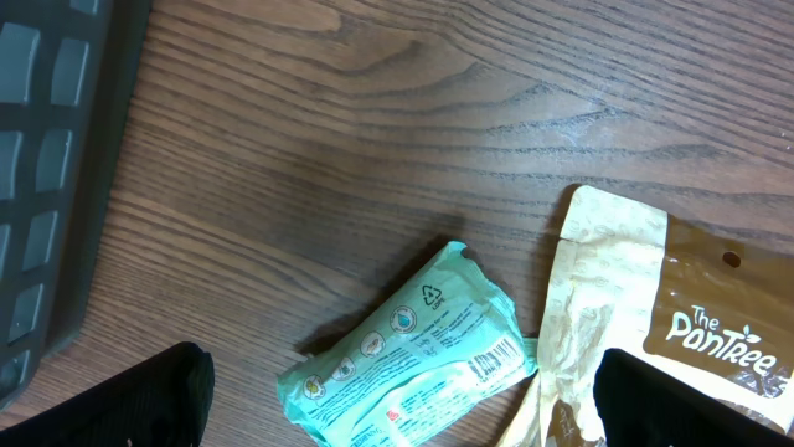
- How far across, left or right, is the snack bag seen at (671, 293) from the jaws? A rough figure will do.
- 12 centimeters right.
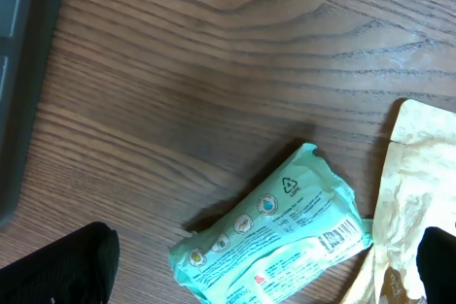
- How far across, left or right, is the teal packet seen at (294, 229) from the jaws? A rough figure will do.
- 2 centimeters right.
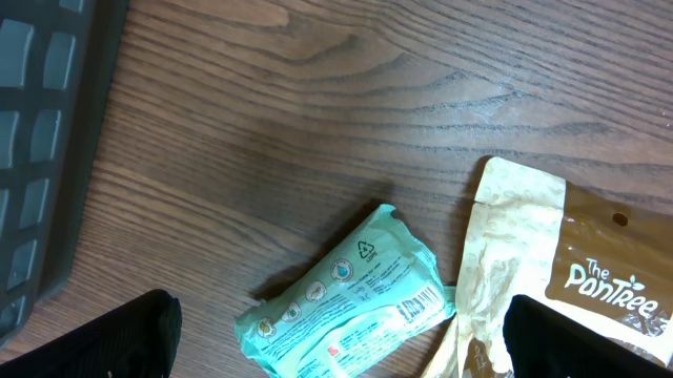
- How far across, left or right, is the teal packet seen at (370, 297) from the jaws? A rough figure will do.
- 2 centimeters right.
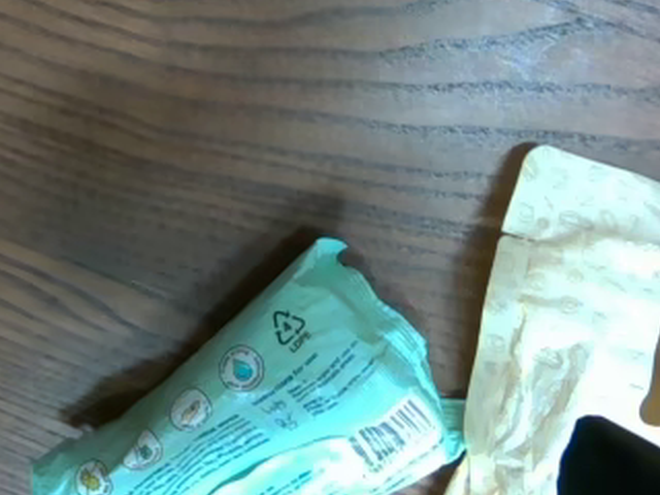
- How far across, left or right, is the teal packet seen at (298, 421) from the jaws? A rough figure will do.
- 2 centimeters right.
